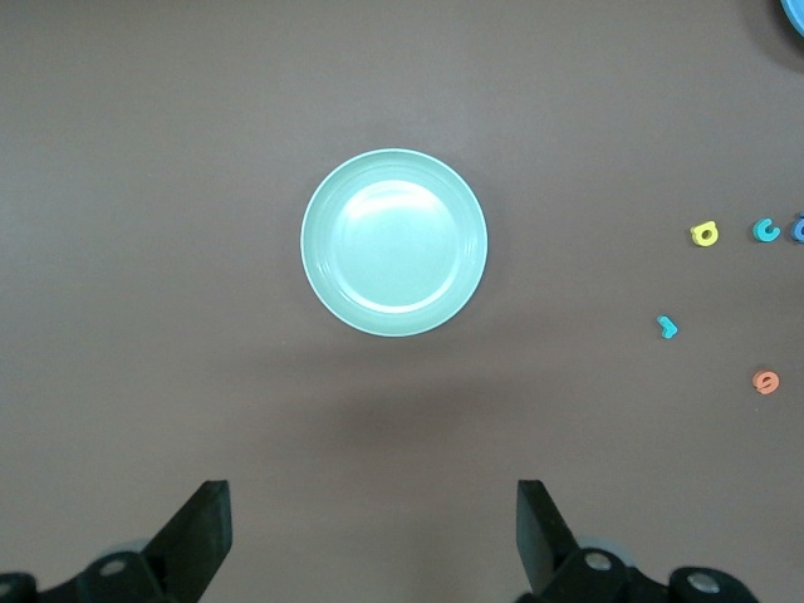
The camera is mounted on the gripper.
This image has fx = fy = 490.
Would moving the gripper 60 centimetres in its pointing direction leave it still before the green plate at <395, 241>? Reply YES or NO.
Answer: NO
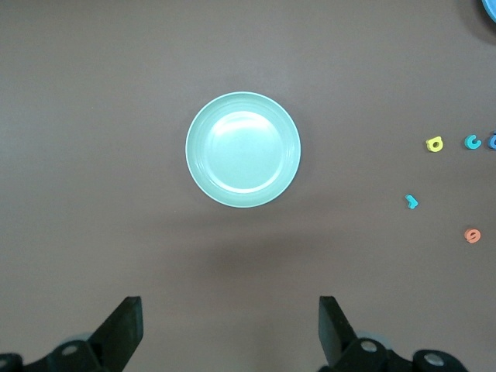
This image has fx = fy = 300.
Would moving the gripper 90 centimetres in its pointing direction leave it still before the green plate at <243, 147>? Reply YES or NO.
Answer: NO
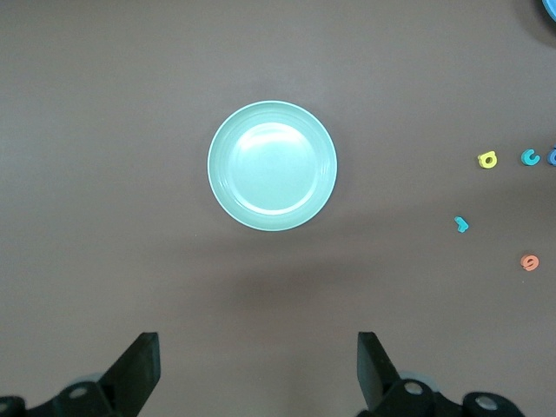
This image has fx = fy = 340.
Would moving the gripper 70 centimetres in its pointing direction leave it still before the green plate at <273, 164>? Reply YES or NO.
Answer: NO
